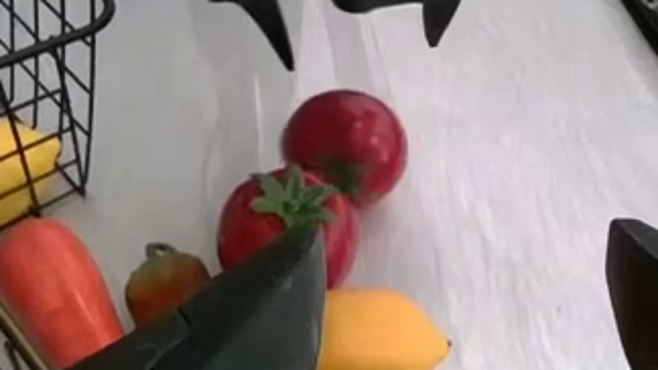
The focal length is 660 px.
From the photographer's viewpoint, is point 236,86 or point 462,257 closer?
point 462,257

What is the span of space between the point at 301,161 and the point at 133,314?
0.115m

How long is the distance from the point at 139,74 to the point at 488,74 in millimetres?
255

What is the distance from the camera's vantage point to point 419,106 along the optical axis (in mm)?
466

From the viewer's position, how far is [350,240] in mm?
327

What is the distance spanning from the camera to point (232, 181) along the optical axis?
40.8 cm

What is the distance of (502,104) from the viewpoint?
476mm

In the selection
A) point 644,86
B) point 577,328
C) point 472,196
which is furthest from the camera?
point 644,86

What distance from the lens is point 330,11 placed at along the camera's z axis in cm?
53.3

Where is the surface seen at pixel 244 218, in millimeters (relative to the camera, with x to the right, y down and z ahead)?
(-39, 15, 323)

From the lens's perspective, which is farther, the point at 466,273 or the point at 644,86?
the point at 644,86

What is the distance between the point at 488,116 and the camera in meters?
0.465

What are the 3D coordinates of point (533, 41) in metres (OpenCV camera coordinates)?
(0.172, -0.120, 0.532)

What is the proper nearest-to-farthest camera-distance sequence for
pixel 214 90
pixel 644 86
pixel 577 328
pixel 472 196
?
pixel 577 328 < pixel 472 196 < pixel 214 90 < pixel 644 86

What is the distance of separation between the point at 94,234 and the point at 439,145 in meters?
0.219

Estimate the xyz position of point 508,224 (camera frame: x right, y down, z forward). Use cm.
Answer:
(11.2, 2.5, 40.3)

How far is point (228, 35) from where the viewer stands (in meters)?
0.499

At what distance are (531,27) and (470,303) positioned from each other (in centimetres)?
28.7

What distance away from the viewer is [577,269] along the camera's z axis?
1.258 ft

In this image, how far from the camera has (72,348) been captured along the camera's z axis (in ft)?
1.011

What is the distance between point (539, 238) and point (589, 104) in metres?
0.147

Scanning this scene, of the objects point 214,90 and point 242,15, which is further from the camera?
point 242,15

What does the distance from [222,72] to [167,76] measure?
1.45 inches
